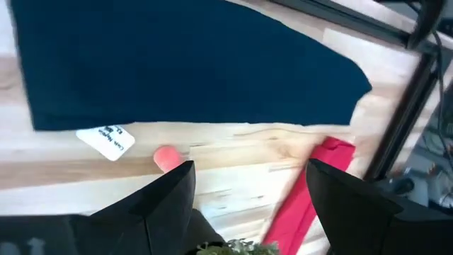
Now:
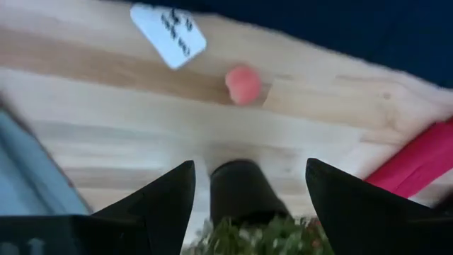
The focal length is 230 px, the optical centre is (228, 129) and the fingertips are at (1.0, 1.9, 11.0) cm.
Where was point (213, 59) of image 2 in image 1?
[142, 147]
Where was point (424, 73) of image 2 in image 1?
[290, 120]
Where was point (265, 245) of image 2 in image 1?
out of view
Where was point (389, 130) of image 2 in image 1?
[288, 158]
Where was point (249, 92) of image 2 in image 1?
[172, 161]
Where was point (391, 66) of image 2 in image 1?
[266, 121]
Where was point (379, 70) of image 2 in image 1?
[260, 124]
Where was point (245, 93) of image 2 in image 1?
[169, 162]
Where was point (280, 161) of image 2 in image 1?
[214, 202]
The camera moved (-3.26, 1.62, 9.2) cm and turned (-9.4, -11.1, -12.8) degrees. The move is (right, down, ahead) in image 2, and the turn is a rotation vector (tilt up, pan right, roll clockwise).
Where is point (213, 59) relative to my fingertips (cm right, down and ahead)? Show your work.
Match in image 1: (142, 147)
Lens distortion: small
With the camera's turn undone = (142, 147) rotated by (9.4, 11.1, 12.8) degrees = (192, 96)
Shift in y = 96 - 59 = 37 px
Pixels from centre = 96 - 129 = -33 px
Depth = (focal length * move down - pixels from centre * move ahead) / shift = (230 * 1.62 - (-33) * 9.2) / 37 = (372.6 - (-303.6)) / 37 = 676.2 / 37 = 18.3 cm
Right of the camera = (x - centre x) * depth / focal length = (213 - 228) * 18.3 / 230 = -1.2 cm
Down from the camera = (y - centre y) * depth / focal length = (59 - 129) * 18.3 / 230 = -5.6 cm
Offset = (right, down, depth) - fingertips = (-1.2, -5.6, 18.3) - (1.0, 1.9, 11.0) = (-2.2, -7.5, 7.3) cm
Between the fingers? no
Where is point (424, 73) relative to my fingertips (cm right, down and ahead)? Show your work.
Match in image 1: (290, 120)
Lens distortion: small
With the camera's turn undone = (290, 120) rotated by (9.4, 11.1, 12.8) degrees = (347, 100)
Shift in x = 347 - 424 = -77 px
Pixels from centre = 347 - 228 = 119 px
Depth = (focal length * move right - pixels from centre * move ahead) / shift = (230 * (-3.26) - 119 * 9.2) / (-77) = (-749.8 - 1094.8) / (-77) = -1844.6 / (-77) = 24.0 cm
Right of the camera ~ 20.7 cm
Down from the camera ~ -6.0 cm
Offset = (right, down, depth) - fingertips = (20.7, -6.0, 24.0) - (1.0, 1.9, 11.0) = (19.7, -7.9, 13.0) cm
Between the fingers? no
